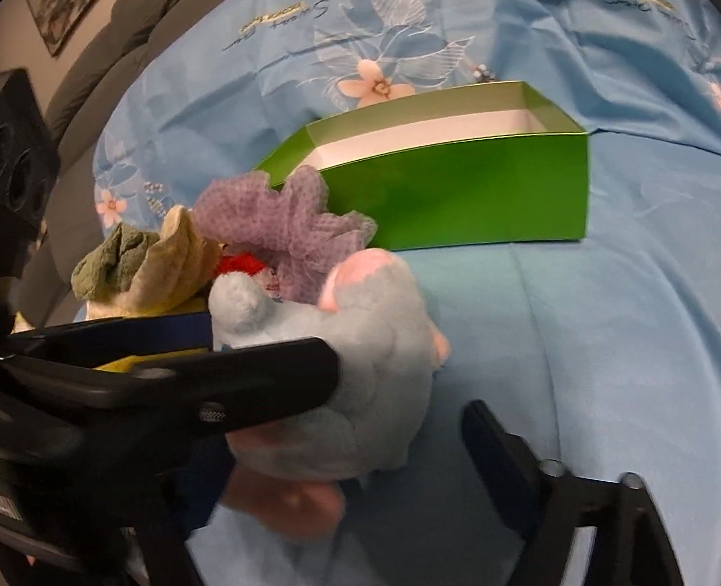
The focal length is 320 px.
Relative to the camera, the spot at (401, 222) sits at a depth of 20.0 cm.
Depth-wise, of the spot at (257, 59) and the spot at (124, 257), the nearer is the spot at (124, 257).
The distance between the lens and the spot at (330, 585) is 8.5 cm.
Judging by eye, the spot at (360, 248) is 16.9 cm from the camera.
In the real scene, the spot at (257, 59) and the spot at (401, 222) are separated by 33.5 cm, point to point.
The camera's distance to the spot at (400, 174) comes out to 17.4 cm.
